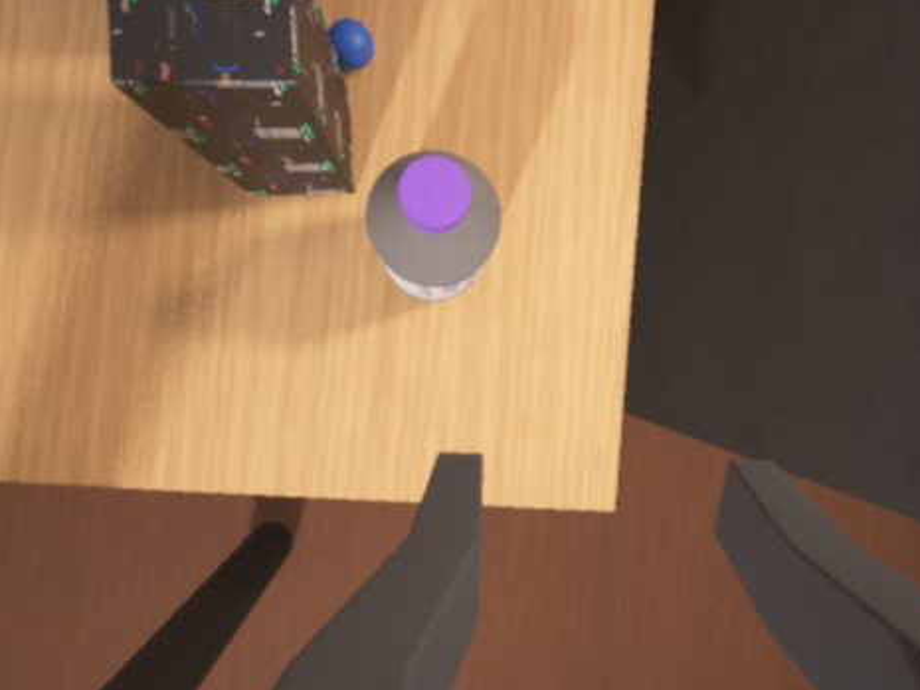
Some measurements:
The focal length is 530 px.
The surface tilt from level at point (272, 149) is 90 deg.
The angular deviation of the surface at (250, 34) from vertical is 90 deg.
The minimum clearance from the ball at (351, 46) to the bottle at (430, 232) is 0.096 m.
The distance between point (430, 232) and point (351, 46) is 0.186 m.
